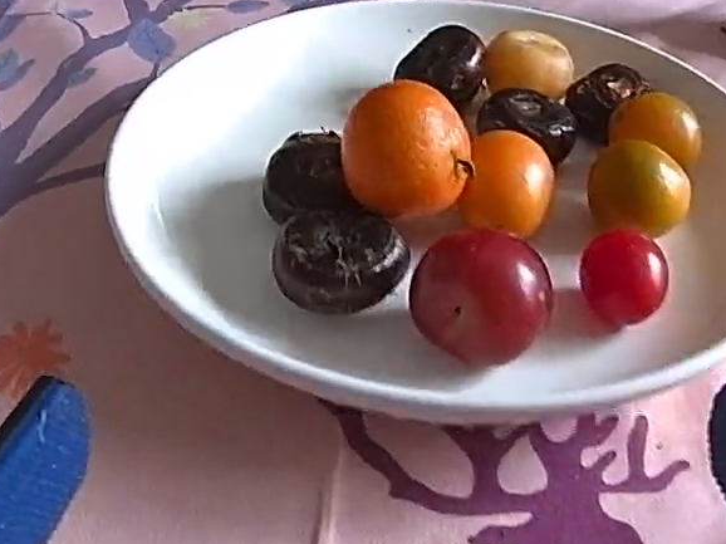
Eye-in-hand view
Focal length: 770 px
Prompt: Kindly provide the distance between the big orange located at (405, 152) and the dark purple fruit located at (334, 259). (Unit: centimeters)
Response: 3.9 centimeters

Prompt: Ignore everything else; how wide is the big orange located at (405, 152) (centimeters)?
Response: 4.1 centimeters

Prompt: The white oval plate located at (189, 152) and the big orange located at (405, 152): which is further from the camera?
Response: the white oval plate

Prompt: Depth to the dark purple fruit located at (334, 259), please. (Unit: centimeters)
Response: 22.9 centimeters

